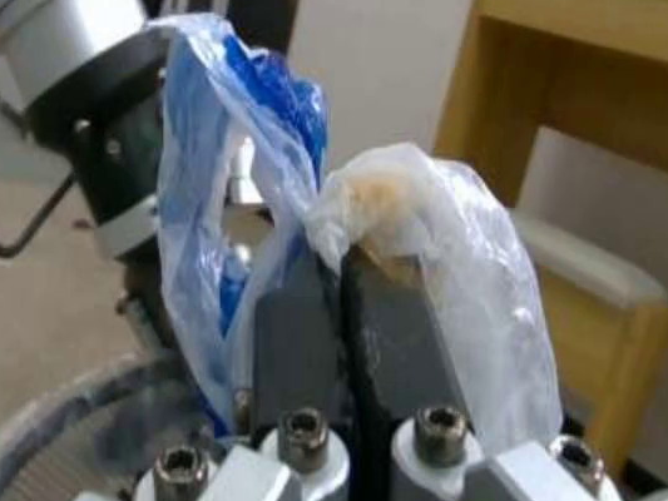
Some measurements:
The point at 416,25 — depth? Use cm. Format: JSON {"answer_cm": 191.2}
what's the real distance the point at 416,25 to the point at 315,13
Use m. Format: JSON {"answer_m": 0.459}
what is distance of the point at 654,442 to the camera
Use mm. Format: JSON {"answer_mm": 1395}
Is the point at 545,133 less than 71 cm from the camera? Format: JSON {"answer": false}
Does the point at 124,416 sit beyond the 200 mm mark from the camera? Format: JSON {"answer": true}
